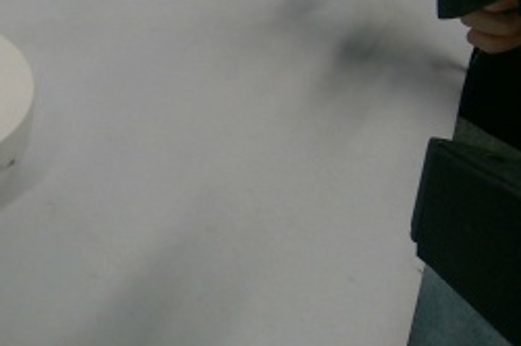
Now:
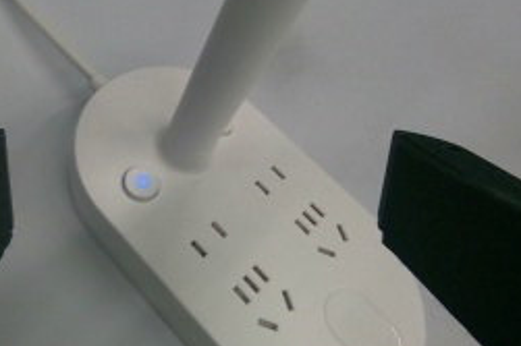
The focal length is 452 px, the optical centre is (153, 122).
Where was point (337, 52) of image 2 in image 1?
out of view
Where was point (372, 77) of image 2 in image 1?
out of view
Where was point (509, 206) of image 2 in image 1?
on the gripper
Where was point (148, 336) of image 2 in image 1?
out of view
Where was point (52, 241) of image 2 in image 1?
out of view
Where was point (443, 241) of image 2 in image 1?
on the gripper
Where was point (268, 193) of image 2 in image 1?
out of view
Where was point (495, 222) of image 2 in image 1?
on the gripper
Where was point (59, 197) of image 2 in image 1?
out of view
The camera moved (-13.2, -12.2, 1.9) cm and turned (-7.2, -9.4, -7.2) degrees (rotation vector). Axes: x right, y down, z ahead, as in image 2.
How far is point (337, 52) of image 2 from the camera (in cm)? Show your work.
Match in image 1: out of view, so can't triangulate
Estimated depth ~ 31.6 cm
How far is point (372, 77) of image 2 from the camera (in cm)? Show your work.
Match in image 1: out of view, so can't triangulate
Estimated depth ~ 31.0 cm
